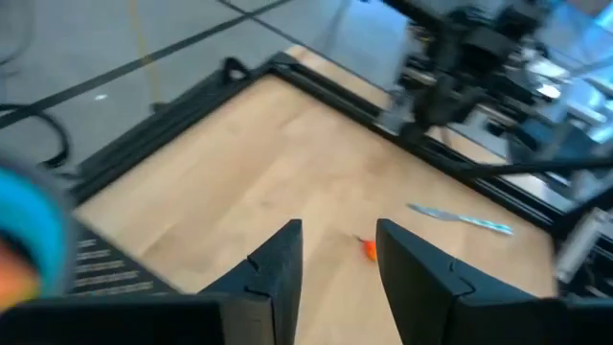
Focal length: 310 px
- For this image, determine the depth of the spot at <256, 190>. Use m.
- About 0.517 meters from the camera.
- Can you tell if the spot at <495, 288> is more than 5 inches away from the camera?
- no
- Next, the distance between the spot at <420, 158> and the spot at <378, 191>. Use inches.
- Around 6.5 inches, point to point.
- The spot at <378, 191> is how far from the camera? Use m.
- It's roughly 0.596 meters from the lens.
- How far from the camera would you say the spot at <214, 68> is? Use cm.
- 211.2 centimeters from the camera.
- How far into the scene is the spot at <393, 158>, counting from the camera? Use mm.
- It's about 668 millimeters away.
